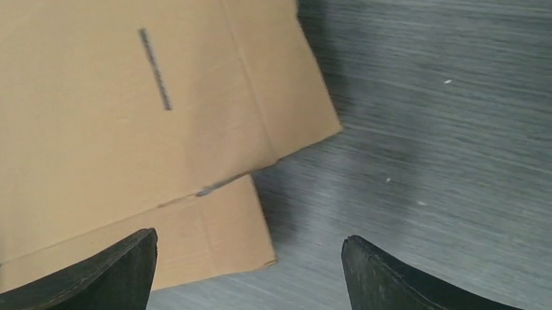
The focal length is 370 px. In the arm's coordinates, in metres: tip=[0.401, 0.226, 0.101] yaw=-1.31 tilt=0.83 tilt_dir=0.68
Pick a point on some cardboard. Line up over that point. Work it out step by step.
Cardboard: pixel (117, 95)
Where the gripper would land: (306, 209)
Gap right in the image ≈ -0.143 m
Gap up in the image ≈ 0.076 m
Image right, in the arm's axes = (cos(yaw), sin(yaw)) = (cos(-1.31), sin(-1.31)) = (0.258, -0.966)
Image up, in the arm's axes = (-sin(yaw), cos(yaw)) = (0.966, 0.258)
Move = gap right × image right + gap up × image up = -0.143 × (0.258, -0.966) + 0.076 × (0.966, 0.258) = (0.037, 0.158) m
Target = tip + move = (0.401, 0.226) + (0.037, 0.158) = (0.438, 0.384) m
Distance to move = √(0.037² + 0.158²) = 0.162 m
Lined up to begin with (within 0.02 m)? 0.162 ≥ 0.02, so no
